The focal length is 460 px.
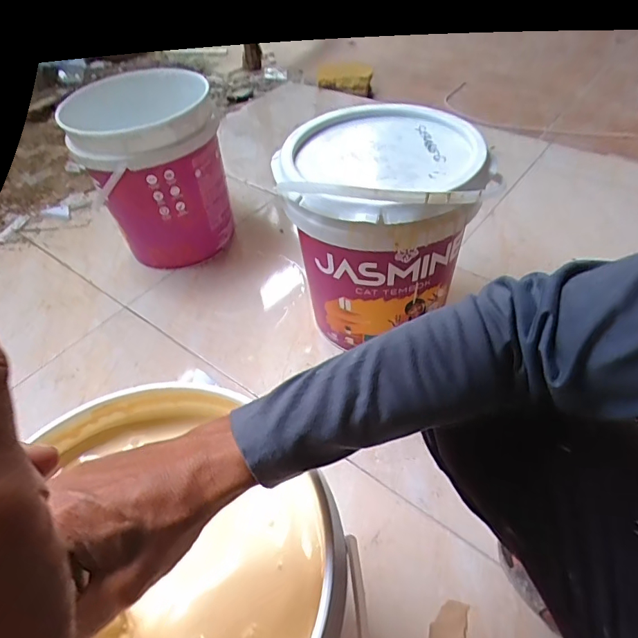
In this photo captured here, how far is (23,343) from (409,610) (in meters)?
0.866

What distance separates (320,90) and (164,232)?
112.9 cm

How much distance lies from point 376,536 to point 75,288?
2.781ft

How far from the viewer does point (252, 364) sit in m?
0.838

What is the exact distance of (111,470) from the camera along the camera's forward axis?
27.0 cm

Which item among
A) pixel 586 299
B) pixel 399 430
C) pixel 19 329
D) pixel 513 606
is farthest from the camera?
pixel 19 329

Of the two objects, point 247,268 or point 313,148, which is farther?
point 247,268

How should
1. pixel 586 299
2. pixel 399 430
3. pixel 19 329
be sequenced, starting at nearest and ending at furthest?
pixel 586 299 → pixel 399 430 → pixel 19 329

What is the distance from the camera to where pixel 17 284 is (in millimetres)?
1063

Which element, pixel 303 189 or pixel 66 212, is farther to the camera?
pixel 66 212

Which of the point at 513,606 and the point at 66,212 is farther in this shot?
the point at 66,212

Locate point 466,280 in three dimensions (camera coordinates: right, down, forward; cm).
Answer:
(30.9, -8.0, 95.8)

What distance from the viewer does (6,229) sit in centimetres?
125.8

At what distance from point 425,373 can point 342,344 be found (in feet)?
1.735

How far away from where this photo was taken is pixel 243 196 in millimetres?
1343

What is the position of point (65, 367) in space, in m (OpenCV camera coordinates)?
(-0.489, 0.093, 0.882)

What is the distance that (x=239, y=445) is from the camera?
10.85 inches

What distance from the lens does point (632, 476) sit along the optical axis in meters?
0.349

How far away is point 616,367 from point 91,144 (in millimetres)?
895

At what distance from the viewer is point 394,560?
0.616m

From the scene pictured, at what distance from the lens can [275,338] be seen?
2.917 ft

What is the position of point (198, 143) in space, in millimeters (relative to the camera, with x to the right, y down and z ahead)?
(-239, -348, 907)

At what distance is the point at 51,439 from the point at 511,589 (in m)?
0.564
